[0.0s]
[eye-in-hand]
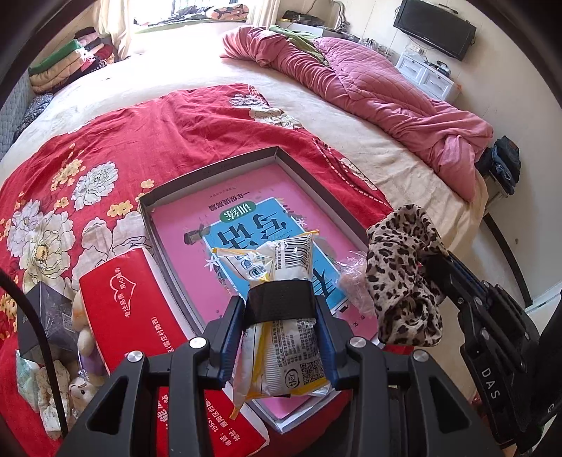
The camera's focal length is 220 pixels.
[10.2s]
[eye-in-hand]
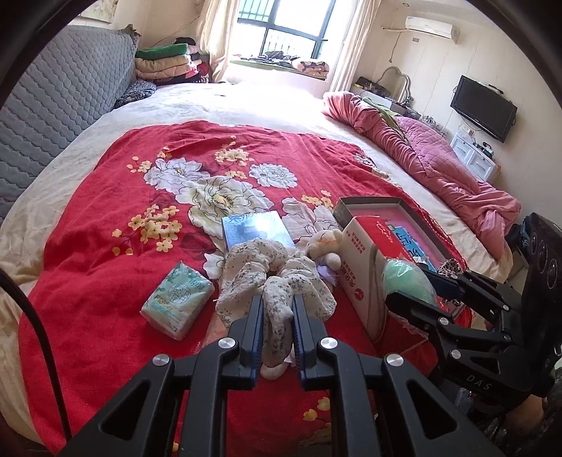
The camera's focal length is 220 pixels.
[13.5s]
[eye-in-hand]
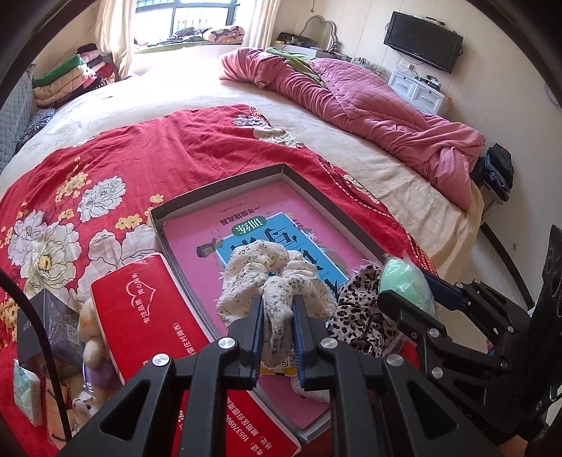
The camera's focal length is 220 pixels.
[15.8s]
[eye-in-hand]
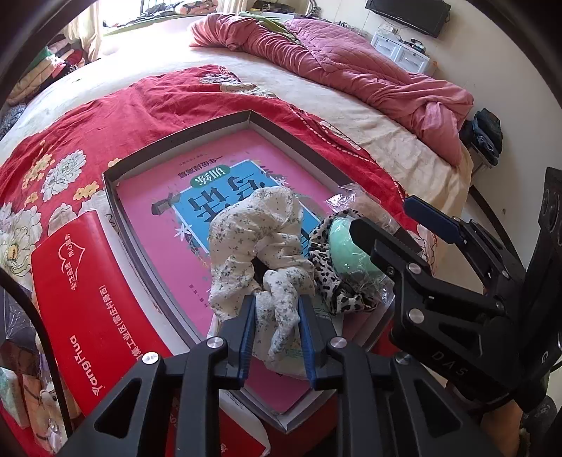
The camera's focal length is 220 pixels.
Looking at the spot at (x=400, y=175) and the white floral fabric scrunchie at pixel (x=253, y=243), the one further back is the spot at (x=400, y=175).
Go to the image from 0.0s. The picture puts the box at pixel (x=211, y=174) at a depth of 28.1 centimeters.
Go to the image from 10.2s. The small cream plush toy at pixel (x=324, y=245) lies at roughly 27.1 centimeters from the camera.
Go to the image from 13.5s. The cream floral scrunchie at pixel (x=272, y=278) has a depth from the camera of 12.2 centimeters.
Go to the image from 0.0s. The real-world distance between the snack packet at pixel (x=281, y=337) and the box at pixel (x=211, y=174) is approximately 25.5 centimeters.
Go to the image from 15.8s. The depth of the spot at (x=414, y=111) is 43.6 centimeters.
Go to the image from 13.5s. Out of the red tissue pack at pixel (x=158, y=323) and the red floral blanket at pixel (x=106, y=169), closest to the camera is the red tissue pack.
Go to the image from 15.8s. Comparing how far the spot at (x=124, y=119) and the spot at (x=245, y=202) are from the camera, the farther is the spot at (x=124, y=119).
